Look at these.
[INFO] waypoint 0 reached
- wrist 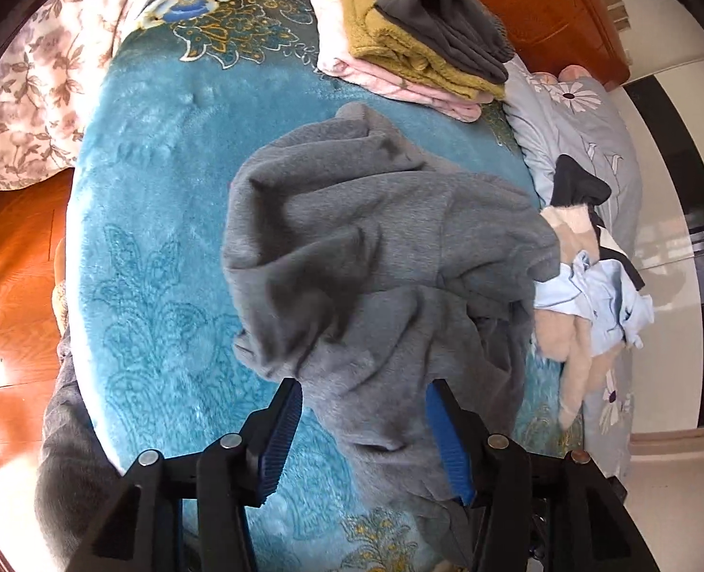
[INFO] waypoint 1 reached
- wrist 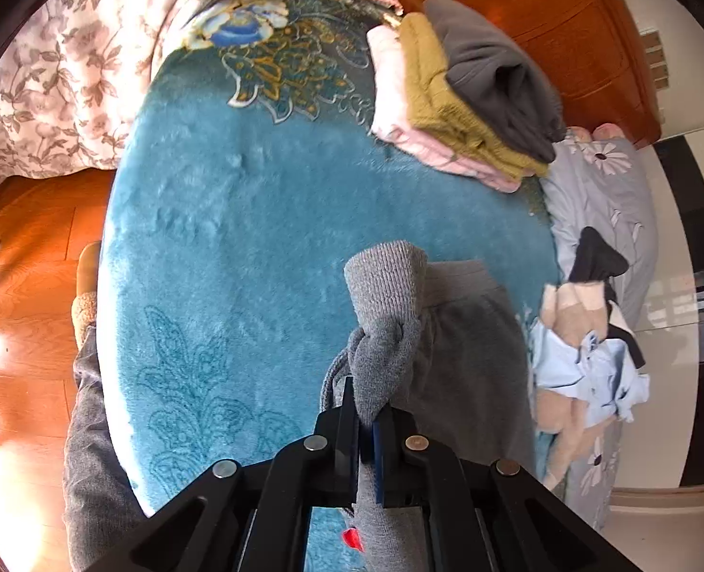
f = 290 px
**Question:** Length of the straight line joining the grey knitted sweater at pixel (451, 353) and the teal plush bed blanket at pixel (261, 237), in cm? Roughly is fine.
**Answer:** Around 19 cm.

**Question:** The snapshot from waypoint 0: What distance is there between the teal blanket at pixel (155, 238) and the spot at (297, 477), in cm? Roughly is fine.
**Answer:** Around 18 cm.

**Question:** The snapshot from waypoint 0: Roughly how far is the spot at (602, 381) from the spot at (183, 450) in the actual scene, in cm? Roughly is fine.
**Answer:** Around 74 cm.

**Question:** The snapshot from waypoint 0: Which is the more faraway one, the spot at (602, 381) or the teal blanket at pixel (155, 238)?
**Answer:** The spot at (602, 381).

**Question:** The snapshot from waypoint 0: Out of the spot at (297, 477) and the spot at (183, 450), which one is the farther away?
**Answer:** The spot at (297, 477).

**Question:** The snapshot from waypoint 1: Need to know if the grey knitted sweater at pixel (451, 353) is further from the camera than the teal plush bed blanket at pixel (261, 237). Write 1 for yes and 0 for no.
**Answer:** 1

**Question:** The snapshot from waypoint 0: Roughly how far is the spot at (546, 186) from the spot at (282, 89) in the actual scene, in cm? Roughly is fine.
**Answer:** Around 54 cm.

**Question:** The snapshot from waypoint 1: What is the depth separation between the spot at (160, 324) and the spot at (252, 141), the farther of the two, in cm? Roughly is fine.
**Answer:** Around 5 cm.

